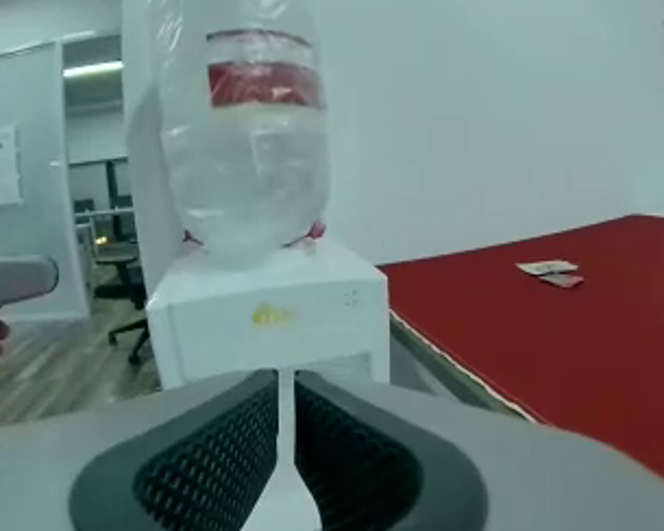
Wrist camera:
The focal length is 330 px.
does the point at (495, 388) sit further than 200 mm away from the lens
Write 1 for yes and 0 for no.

1

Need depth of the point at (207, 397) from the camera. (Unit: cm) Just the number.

9.2

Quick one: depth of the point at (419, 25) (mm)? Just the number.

626

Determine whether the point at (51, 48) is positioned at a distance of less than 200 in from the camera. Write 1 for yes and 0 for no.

1

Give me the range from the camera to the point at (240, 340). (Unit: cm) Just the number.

37.6

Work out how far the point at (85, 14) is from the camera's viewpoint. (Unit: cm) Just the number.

149.5

